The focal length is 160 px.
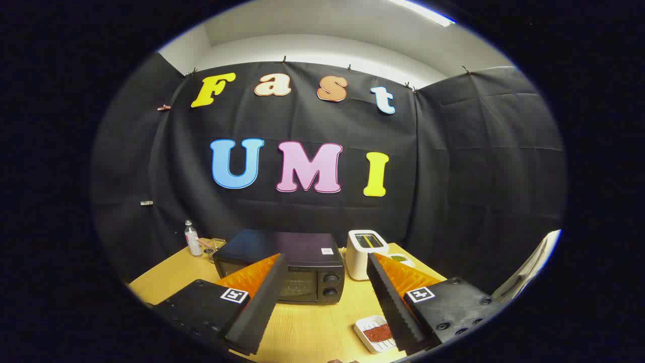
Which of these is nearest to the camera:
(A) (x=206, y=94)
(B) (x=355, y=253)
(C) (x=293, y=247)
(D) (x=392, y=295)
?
(D) (x=392, y=295)

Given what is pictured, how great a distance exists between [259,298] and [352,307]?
1.388ft

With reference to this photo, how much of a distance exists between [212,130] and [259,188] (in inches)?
19.64

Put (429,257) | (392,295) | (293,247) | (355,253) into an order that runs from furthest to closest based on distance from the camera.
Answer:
(429,257) → (355,253) → (293,247) → (392,295)

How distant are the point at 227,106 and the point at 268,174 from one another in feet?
1.871

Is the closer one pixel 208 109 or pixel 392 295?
pixel 392 295

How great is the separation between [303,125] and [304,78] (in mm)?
419

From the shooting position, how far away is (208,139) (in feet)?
2.395

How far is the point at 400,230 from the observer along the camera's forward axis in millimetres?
1051

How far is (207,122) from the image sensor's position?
28.16 inches

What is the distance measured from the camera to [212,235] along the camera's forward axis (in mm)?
742

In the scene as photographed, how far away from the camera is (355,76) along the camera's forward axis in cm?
92.9

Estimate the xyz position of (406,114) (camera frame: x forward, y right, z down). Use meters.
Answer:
(1.035, 0.603, -0.642)

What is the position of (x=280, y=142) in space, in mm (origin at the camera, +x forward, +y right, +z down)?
(841, -256, -282)

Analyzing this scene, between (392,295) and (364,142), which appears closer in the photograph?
(392,295)

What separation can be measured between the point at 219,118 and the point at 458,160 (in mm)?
1513

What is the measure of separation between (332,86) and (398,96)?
1.789 ft

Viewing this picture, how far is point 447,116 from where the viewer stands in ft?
2.737

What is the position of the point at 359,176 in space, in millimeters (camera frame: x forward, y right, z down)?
(948, 183, -77)

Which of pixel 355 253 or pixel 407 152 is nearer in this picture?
pixel 355 253

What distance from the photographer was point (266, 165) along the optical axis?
0.830 m

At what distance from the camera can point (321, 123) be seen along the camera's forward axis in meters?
0.887

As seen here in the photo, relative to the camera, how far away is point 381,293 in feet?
0.283
